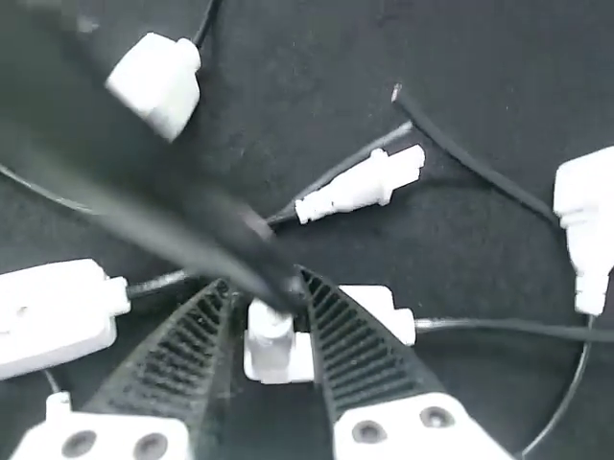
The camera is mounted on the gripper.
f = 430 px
viewer distance to the small white plug seen at (271, 345) = 11.9 cm.
pixel (245, 431)/pixel (533, 220) farther from lens = Pixel (533, 220).
the small white plug seen at (271, 345) distance from pixel (382, 270) = 6.9 cm.
